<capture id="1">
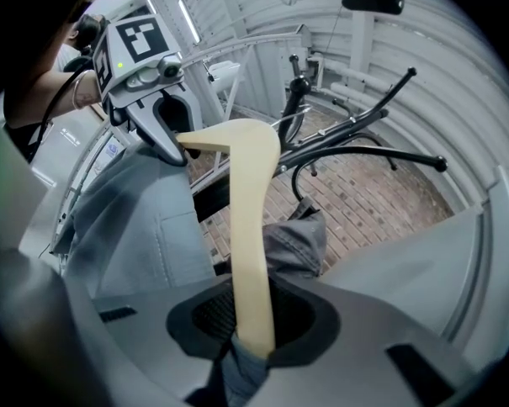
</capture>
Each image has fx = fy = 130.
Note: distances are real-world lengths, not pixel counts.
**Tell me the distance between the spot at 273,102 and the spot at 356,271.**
Somewhere around 107.5 cm.

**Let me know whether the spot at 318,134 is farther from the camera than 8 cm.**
Yes.

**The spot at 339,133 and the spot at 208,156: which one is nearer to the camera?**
the spot at 339,133

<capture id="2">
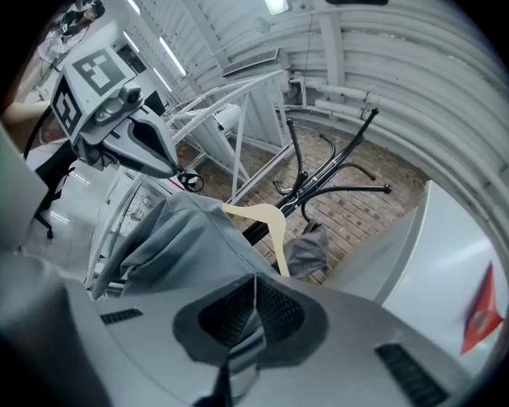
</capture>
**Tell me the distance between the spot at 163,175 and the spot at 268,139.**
approx 116.7 cm

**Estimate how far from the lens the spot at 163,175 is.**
The depth is 12.1 cm.

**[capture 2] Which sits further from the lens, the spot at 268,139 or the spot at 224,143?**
Probably the spot at 268,139.

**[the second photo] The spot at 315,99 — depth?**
The depth is 115.0 cm.

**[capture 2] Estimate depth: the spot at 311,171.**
Its depth is about 96.8 cm.

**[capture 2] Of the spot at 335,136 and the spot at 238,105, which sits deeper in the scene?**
The spot at 335,136 sits farther back.

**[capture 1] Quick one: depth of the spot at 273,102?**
Somewhere near 79.1 cm.

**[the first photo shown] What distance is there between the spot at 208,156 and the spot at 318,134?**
About 100.2 cm.

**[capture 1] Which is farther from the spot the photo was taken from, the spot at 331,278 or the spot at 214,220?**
The spot at 214,220 is farther.

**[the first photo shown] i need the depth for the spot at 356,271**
Depth: 25.0 cm.

